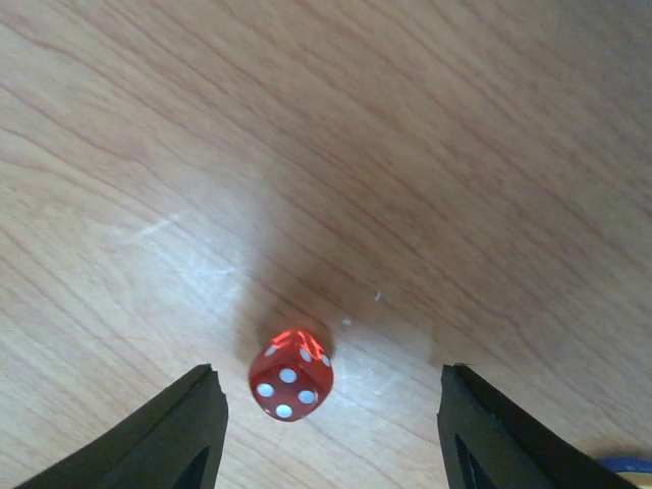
Which way and how far, horizontally and vertically, to line the fingers up with the small red die at column 290, row 373? (Unit: centimeters) Roughly is fine. Format: JSON Positive means right and down. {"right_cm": -1, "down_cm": -1}
